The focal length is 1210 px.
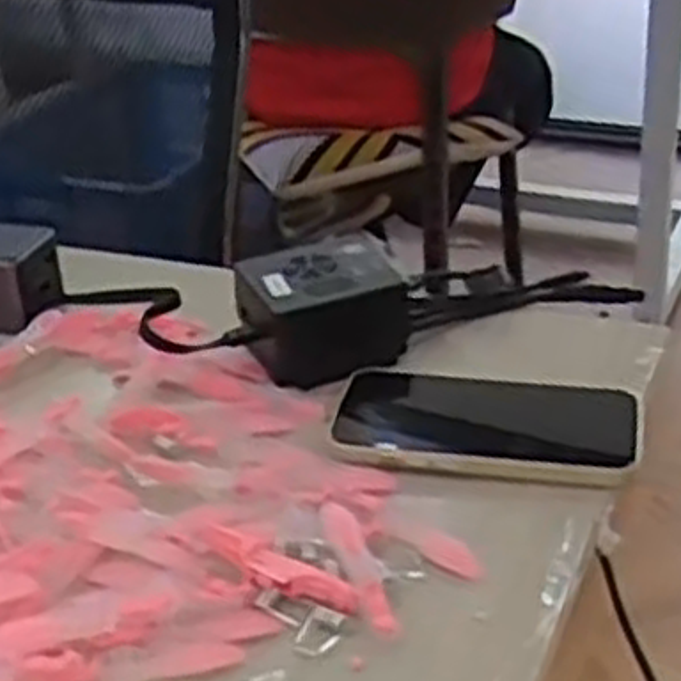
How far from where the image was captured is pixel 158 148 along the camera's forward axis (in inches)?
86.58

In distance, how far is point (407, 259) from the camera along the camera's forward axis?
217.7 centimetres

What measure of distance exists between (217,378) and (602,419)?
0.195 meters

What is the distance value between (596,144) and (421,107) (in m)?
1.219

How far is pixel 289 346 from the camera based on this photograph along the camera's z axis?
0.616 m

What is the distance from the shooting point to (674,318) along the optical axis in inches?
86.81

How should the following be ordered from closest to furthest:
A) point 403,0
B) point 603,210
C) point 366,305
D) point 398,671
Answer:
point 398,671, point 366,305, point 403,0, point 603,210

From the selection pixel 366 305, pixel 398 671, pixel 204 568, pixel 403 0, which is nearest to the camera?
pixel 398 671

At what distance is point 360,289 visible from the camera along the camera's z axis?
62.1 centimetres

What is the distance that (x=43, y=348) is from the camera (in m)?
0.663

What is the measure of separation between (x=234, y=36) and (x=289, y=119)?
1.916 feet

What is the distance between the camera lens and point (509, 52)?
179.8 cm

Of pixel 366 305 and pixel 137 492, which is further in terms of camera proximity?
pixel 366 305

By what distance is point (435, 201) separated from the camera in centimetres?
170.4

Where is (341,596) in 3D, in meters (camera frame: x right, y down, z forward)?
(0.000, 0.101, 0.481)

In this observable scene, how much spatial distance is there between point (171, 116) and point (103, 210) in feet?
1.228

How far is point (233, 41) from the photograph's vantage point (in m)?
1.080

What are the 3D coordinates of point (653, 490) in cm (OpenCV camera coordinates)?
(43.8, 20.9, 171.1)

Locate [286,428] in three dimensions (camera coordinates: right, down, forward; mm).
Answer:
(-26, 42, 584)

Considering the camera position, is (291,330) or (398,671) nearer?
(398,671)

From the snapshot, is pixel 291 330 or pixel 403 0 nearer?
pixel 291 330

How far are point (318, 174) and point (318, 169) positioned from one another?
0.73 inches

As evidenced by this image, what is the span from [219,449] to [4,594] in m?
0.131
